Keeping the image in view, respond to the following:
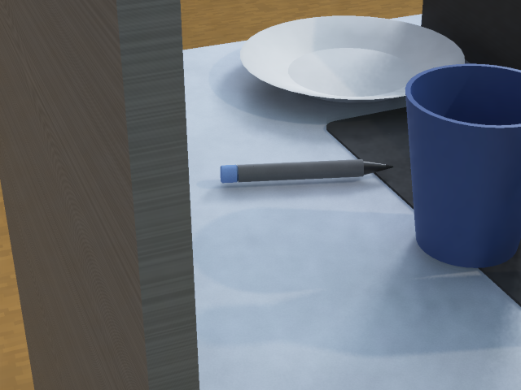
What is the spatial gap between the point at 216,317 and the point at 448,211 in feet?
0.471

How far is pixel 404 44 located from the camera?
2.768 feet

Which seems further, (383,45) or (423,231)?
(383,45)

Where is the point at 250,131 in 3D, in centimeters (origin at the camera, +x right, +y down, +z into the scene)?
(-0.8, -4.8, 72.3)

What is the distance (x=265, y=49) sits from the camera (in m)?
0.826

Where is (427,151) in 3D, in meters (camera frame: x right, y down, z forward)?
(0.093, -0.024, 0.530)

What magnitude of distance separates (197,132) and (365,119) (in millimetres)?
129

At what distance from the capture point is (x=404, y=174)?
0.660 metres

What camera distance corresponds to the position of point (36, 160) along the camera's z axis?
57.0cm

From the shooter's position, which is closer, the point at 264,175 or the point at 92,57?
the point at 92,57

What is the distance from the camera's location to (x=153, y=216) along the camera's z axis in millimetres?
328

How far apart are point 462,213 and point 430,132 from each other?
52mm

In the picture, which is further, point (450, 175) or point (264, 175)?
point (264, 175)

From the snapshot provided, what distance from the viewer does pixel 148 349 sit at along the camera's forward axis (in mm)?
355

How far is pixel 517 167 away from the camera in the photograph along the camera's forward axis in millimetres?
519

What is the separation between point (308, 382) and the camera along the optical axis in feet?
1.568

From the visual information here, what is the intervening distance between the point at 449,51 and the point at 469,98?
23.9 cm

